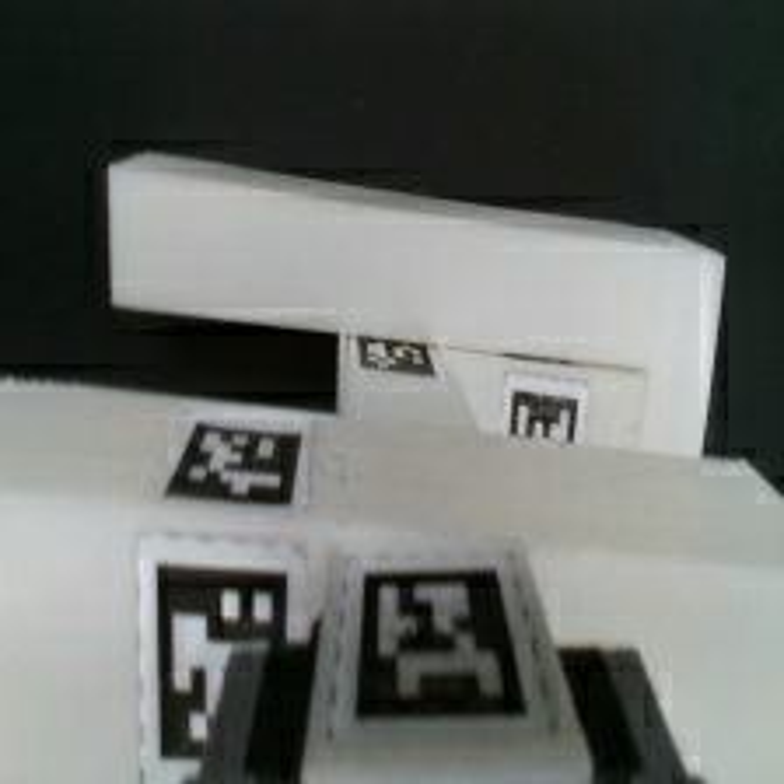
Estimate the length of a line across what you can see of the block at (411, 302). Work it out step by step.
Real size ≈ 16.9 cm
Opposite edges: (114, 257), (712, 349)
Size in pixels = √((712 - 114)² + (349 - 257)²) = 605 px
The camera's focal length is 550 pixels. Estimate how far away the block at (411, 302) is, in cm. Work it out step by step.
Depth = focal length × real size / size in pixels = 550 × 16.9 / 605 = 15.4 cm
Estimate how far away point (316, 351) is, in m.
0.181
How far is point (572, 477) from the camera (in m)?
0.107
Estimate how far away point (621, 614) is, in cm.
9.3
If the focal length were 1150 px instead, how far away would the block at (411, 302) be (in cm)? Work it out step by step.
Depth = focal length × real size / size in pixels = 1150 × 16.9 / 605 = 32.1 cm
